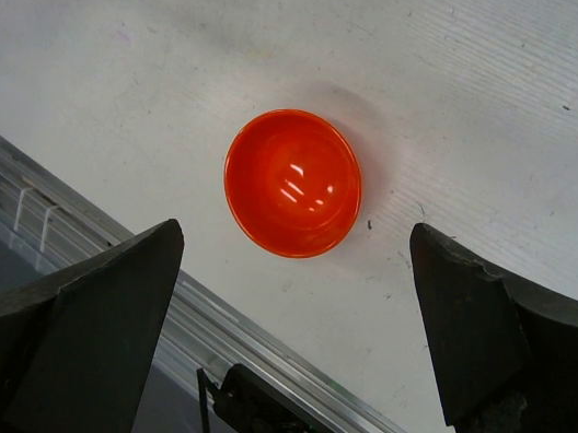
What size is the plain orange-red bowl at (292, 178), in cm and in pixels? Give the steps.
Physical size ≈ 10.9 cm
Opposite edges: (293, 109), (293, 257)
Size in pixels = 257 − 109 = 148 px
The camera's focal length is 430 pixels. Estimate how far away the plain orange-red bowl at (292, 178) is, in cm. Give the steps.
Distance = focal length × physical size ÷ size in pixels = 430 × 10.9 ÷ 148 = 31.7 cm
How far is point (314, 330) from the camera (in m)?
0.398
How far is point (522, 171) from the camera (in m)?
0.305
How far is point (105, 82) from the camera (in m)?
0.444
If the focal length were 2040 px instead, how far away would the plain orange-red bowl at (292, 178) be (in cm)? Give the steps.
Distance = focal length × physical size ÷ size in pixels = 2040 × 10.9 ÷ 148 = 150.2 cm
